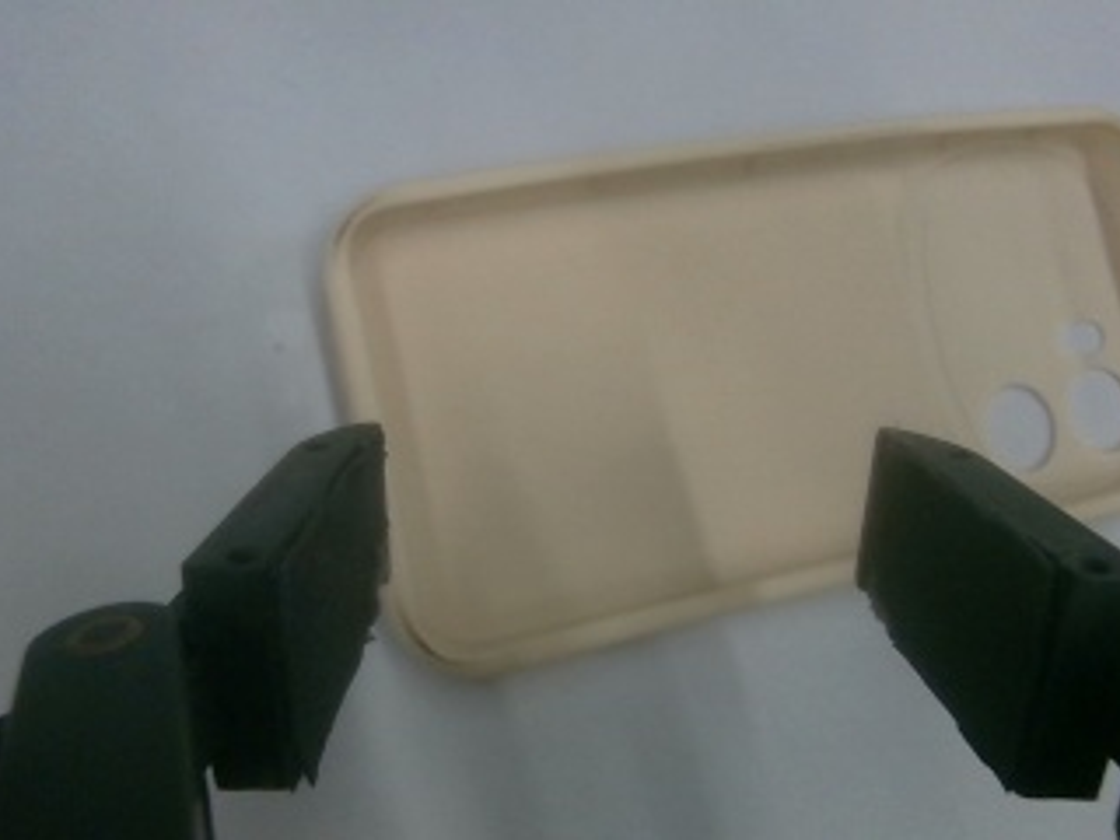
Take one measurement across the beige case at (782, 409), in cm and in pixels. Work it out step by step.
True span ≈ 8.6 cm
Edges: (717, 148), (826, 583)
Span in pixels = √((826 − 717)² + (583 − 148)²) = 448 px
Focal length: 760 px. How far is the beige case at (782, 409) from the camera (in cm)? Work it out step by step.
Depth = focal length × true span ÷ span in pixels = 760 × 8.6 ÷ 448 = 14.6 cm
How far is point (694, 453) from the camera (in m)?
0.142
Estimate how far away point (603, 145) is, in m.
0.145
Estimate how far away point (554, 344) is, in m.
0.139
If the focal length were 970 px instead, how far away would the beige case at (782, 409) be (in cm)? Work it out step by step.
Depth = focal length × true span ÷ span in pixels = 970 × 8.6 ÷ 448 = 18.6 cm
